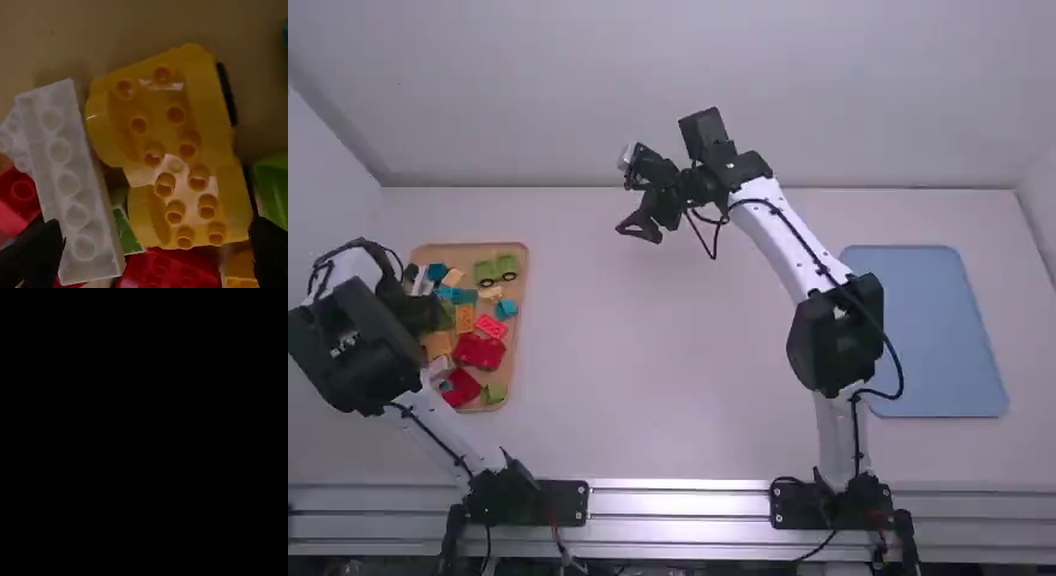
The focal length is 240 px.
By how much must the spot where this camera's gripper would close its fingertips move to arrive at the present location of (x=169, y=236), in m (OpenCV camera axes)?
(0.007, 0.010, 0.020)

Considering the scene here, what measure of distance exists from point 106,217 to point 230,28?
0.336 ft

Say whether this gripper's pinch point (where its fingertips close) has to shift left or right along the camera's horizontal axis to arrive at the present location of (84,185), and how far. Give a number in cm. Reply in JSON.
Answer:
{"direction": "left", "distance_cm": 3.5}

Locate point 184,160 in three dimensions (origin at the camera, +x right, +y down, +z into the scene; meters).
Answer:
(0.018, 0.007, 0.101)

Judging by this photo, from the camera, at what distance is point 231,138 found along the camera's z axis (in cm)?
9.3

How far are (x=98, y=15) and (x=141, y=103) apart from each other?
0.049 metres

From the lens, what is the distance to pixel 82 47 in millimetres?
117

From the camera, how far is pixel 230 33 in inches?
3.89

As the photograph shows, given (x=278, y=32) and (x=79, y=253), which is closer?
(x=278, y=32)

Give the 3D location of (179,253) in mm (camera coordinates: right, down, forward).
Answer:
(21, 63, 133)

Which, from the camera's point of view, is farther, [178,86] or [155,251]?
[155,251]

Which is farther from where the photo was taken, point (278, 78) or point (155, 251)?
point (155, 251)

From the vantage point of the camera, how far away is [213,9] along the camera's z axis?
9.7cm

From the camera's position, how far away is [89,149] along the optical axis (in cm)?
11.6

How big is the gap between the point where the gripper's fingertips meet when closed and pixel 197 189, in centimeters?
2.5

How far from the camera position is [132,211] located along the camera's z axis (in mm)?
111

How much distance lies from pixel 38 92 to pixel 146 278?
11.7cm

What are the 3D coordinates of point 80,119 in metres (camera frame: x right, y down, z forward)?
(-0.030, -0.012, 0.113)

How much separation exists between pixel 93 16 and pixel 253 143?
0.098 metres

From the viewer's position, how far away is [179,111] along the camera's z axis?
0.094 metres

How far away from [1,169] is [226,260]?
148mm

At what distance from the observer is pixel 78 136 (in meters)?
0.114

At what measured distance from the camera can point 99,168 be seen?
0.391 ft

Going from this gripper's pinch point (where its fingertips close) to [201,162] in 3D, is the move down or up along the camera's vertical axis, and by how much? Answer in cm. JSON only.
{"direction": "up", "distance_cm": 2.8}

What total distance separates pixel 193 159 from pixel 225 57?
0.048 metres
